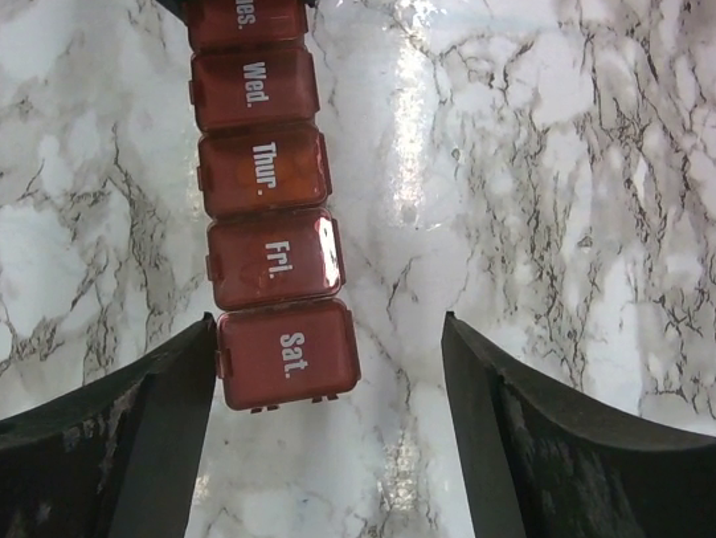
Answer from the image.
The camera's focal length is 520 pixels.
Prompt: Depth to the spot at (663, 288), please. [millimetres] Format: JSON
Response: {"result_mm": 233}

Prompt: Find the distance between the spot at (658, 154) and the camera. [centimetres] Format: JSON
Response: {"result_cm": 23.5}

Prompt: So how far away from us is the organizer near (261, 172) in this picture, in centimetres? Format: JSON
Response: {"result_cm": 15.9}

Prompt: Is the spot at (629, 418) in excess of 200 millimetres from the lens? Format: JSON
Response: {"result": false}

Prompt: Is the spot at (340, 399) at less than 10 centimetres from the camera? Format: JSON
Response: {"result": false}

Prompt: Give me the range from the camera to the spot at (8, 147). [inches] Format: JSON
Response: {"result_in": 9.0}

